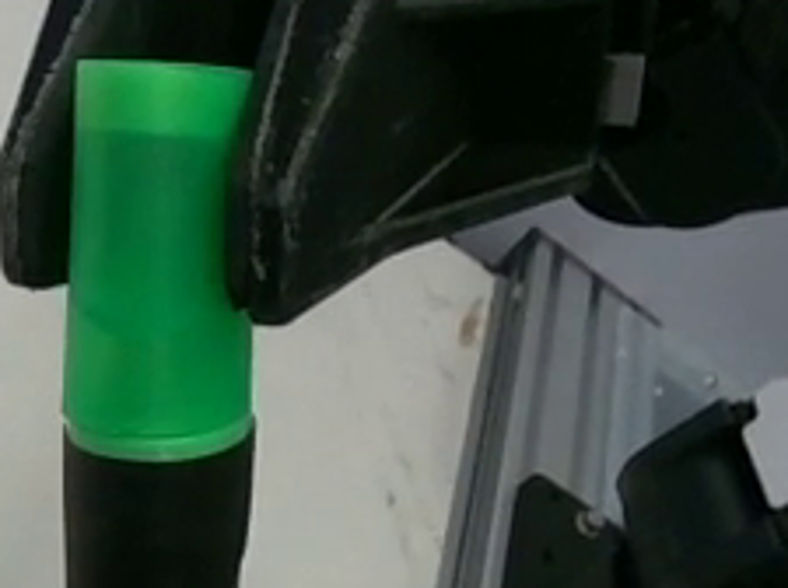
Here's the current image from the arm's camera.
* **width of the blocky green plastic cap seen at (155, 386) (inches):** 0.5
